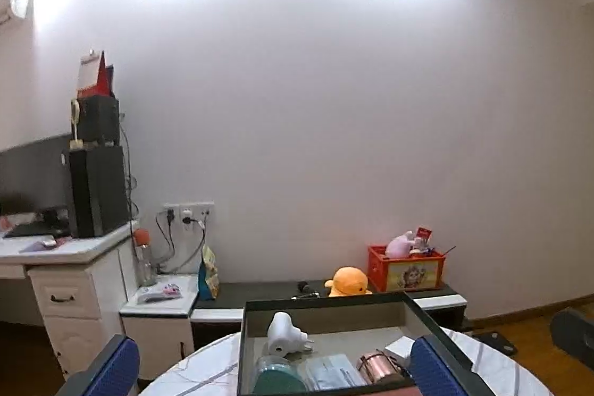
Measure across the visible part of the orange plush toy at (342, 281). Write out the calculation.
Physical size: about 19.0 cm
Edges: (324, 283), (368, 279)
Size in pixels = sqrt((368 - 324)^2 + (283 - 279)^2) = 44 px
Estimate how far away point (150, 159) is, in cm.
142.3
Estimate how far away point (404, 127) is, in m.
1.408
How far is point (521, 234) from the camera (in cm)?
154.8
